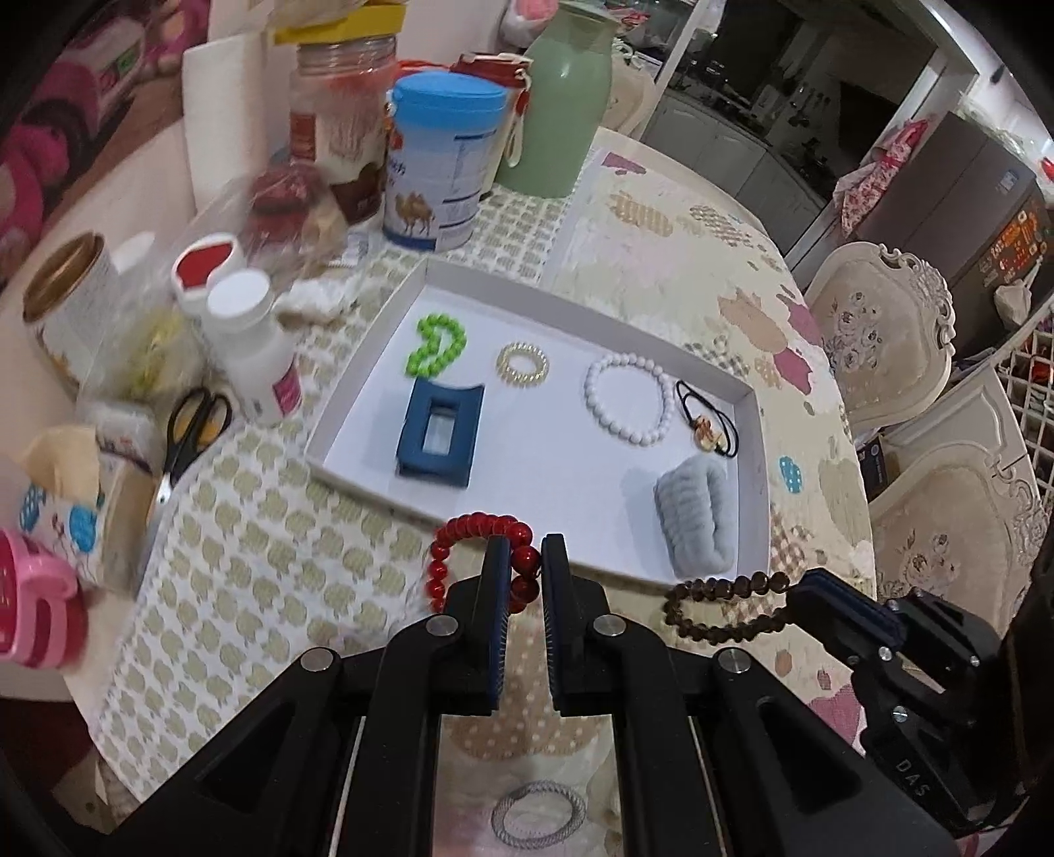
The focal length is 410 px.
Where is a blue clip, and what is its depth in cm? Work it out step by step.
Position in the image: (452, 468)
Opposite edges: (404, 424), (476, 437)
Span in pixels = √((476 − 404)² + (437 − 424)²) = 73 px
Actual span ≈ 4.7 cm
Depth = focal length × actual span ÷ span in pixels = 410 × 4.7 ÷ 73 = 26.4 cm
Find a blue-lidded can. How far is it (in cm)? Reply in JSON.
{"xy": [448, 117], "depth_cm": 24.5}
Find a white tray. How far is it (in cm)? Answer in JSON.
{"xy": [547, 465], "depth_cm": 29.1}
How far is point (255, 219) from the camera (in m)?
0.261
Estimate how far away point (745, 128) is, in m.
2.124
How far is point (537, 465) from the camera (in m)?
0.289
